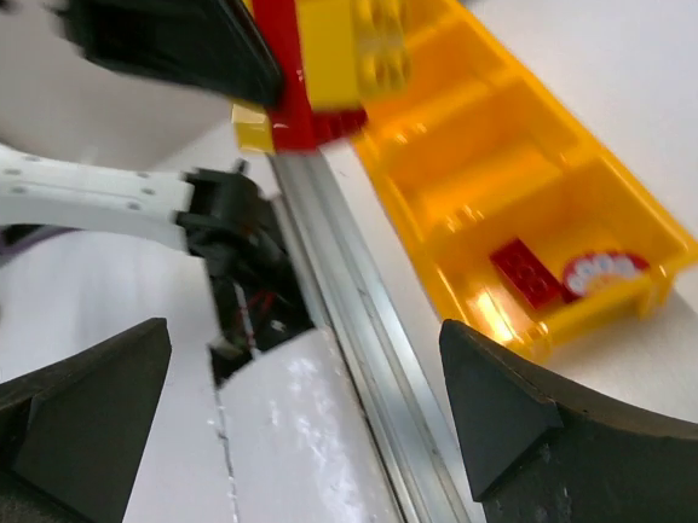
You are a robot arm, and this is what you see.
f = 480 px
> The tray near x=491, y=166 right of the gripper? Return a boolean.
True
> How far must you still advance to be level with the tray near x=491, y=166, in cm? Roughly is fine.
33
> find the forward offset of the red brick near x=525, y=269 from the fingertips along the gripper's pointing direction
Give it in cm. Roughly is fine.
19
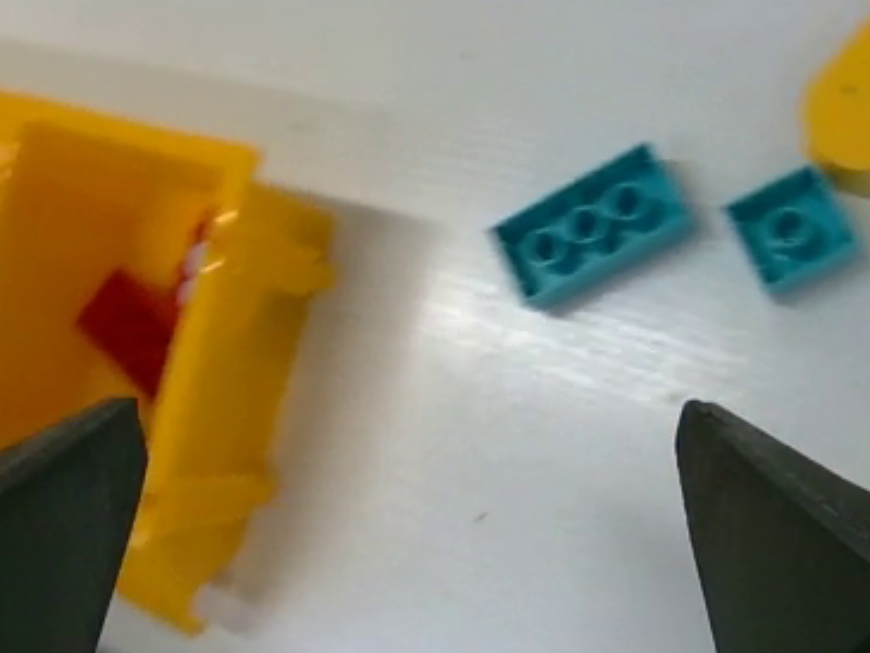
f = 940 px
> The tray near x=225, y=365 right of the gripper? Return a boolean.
False
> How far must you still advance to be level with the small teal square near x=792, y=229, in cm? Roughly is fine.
13
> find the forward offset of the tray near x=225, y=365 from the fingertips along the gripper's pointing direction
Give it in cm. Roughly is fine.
11
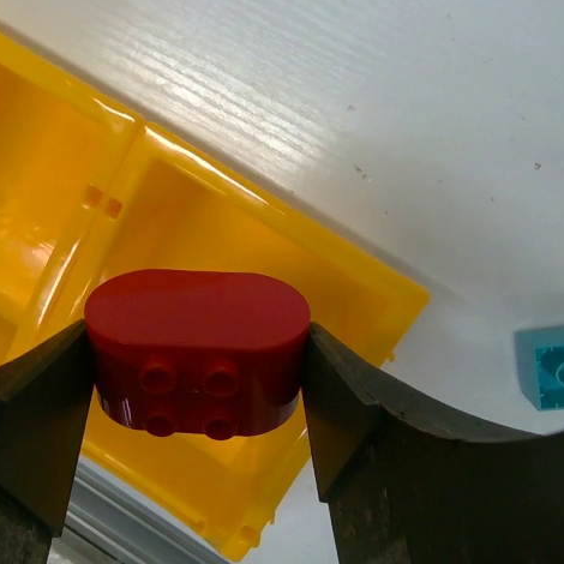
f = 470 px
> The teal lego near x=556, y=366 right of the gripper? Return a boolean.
True
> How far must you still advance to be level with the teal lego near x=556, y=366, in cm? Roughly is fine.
2
